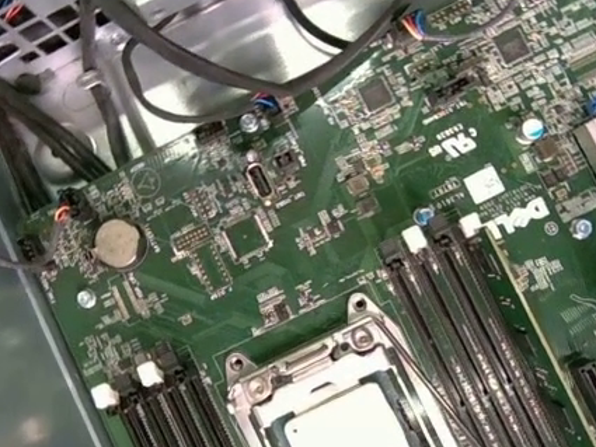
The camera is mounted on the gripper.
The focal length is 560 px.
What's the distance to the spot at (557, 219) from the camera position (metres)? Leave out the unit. 0.222
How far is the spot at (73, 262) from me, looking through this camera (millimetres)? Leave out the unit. 235
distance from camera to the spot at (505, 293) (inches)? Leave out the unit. 7.9
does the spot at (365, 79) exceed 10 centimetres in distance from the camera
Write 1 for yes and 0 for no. 1
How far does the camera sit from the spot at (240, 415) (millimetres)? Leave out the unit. 222
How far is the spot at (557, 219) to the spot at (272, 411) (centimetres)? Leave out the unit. 13.7
